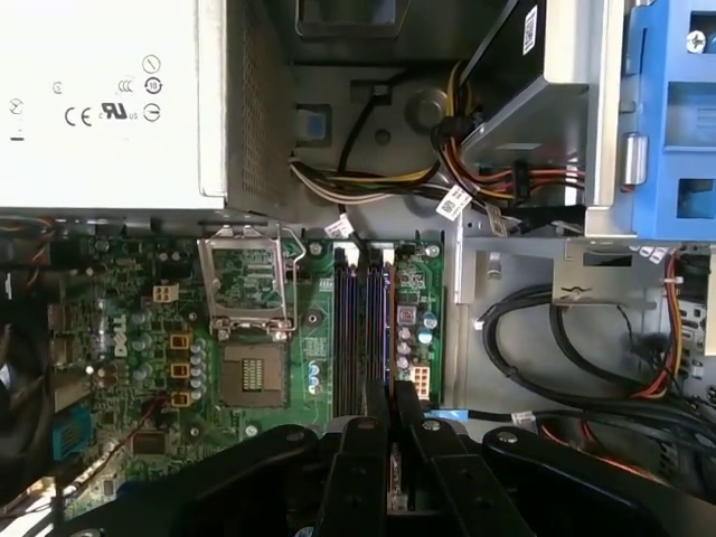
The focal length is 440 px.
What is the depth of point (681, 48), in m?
0.115
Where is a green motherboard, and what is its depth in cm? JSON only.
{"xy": [182, 391], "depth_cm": 27.4}
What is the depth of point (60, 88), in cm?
12.6
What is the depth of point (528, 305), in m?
0.278
